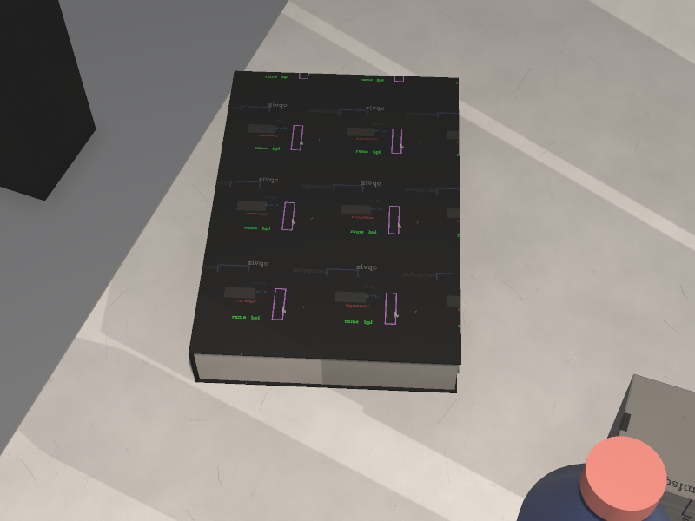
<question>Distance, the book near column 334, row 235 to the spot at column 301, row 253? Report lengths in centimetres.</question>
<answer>2.5 centimeters</answer>
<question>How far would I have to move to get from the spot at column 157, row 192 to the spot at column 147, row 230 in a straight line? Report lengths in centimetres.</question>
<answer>103.2 centimeters</answer>
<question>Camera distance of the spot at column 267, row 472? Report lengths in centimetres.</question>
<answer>62.5 centimeters</answer>
